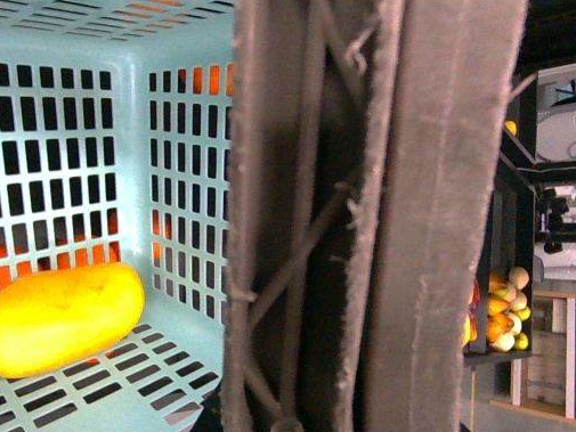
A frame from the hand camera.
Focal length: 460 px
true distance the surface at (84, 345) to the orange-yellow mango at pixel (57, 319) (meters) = 0.025
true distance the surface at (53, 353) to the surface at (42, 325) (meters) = 0.018
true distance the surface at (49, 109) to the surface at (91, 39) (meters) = 0.052
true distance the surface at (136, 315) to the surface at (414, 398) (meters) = 0.268
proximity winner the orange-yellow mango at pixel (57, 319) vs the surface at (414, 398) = surface at (414, 398)
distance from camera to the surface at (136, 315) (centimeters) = 29.3
